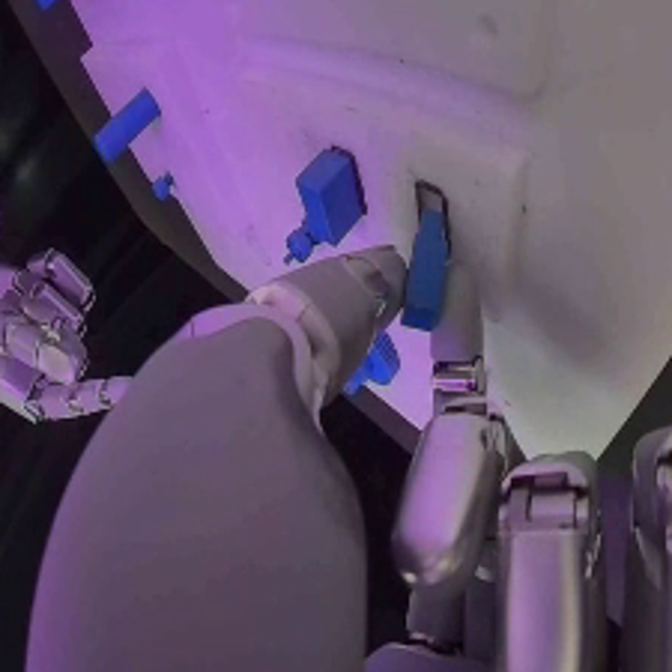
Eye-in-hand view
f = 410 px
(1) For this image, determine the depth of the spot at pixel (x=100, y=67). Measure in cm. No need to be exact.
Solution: ~24 cm
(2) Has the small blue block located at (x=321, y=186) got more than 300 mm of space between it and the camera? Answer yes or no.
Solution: no
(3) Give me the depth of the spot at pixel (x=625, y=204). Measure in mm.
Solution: ~78 mm
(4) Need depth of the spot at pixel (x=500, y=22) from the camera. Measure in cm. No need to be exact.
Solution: ~7 cm
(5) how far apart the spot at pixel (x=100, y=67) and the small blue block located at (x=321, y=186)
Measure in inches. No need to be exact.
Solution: ~9 in
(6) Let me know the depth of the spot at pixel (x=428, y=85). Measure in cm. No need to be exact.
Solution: ~10 cm
